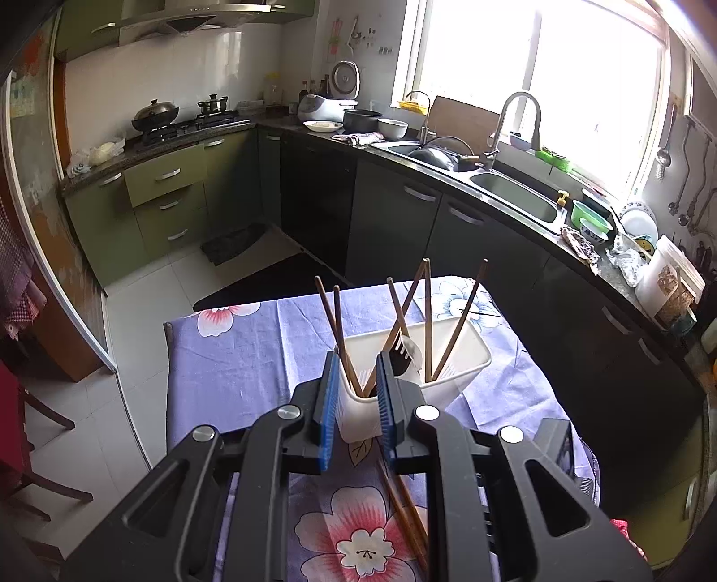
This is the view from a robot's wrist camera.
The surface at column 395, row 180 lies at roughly 962 millimetres from the camera.
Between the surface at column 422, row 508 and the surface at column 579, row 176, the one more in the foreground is the surface at column 422, row 508.
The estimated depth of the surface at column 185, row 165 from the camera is 1175 millimetres.
